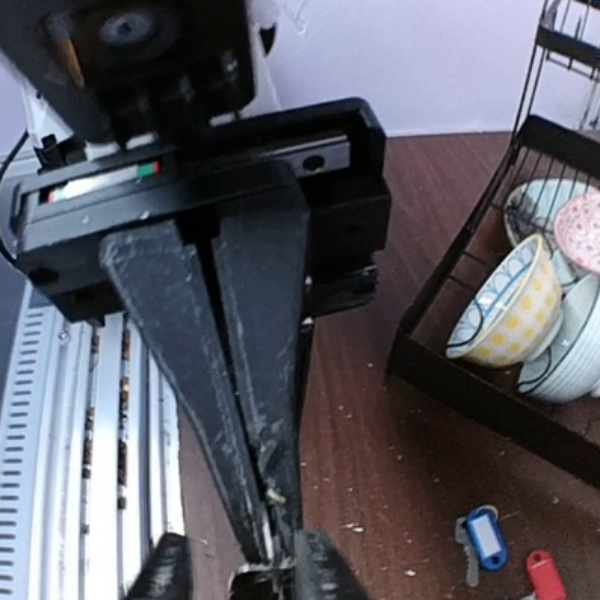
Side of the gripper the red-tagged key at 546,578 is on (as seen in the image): right
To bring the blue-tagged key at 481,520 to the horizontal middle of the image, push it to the left.
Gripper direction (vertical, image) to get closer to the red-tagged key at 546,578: down.
